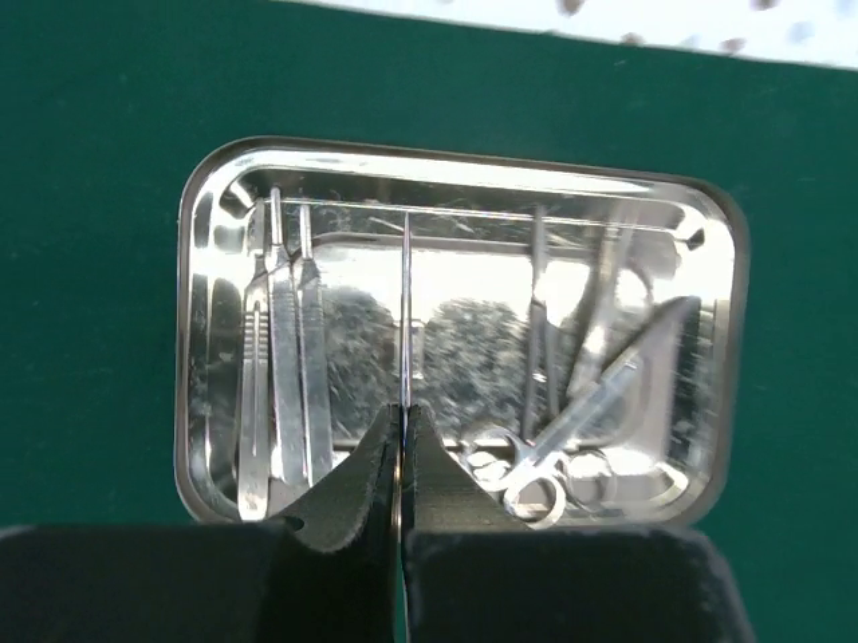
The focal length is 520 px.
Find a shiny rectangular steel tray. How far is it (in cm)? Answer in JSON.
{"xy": [657, 469], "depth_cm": 25.3}
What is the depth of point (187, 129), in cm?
21.0
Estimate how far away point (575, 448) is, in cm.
24.5
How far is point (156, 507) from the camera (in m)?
0.216
